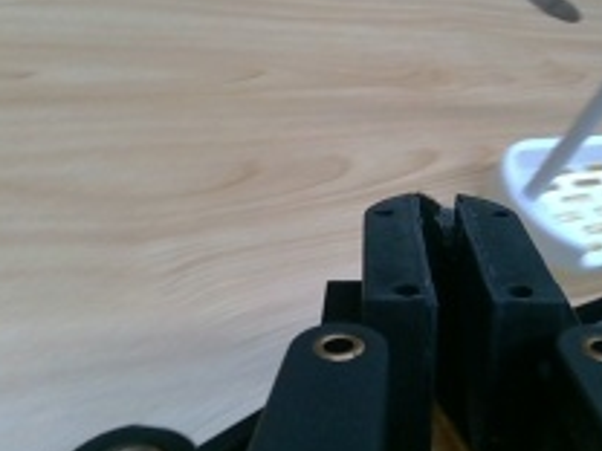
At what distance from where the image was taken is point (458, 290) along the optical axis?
0.301ft

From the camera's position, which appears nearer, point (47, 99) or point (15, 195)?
point (15, 195)

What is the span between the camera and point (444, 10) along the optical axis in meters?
0.40

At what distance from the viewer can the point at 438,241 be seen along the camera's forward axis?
10.5cm

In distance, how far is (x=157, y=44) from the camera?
0.960 feet

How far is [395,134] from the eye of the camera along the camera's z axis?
29.8cm

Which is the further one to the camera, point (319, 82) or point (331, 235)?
point (319, 82)

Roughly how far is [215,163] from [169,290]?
6.4 cm

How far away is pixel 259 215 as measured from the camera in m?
0.24

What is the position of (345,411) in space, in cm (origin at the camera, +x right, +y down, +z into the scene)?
(0.5, 1.8, 6.1)

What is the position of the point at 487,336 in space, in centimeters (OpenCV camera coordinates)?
(2.3, 1.4, 7.7)

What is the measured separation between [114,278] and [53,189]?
0.137ft

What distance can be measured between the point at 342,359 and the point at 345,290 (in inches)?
0.85

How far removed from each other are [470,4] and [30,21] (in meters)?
0.28

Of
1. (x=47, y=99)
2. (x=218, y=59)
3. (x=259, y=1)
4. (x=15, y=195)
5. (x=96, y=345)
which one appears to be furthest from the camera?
(x=259, y=1)

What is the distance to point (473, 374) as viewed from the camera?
0.08 metres

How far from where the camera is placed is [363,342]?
0.07 meters

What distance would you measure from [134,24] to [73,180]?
0.10 m

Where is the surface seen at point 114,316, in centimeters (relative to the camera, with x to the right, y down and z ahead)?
(-5.6, 2.8, 19.9)

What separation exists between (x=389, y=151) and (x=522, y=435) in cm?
21.9

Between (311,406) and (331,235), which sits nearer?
(311,406)

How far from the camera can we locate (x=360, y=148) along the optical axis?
284 millimetres

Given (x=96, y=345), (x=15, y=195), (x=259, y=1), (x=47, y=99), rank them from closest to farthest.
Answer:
(x=96, y=345)
(x=15, y=195)
(x=47, y=99)
(x=259, y=1)
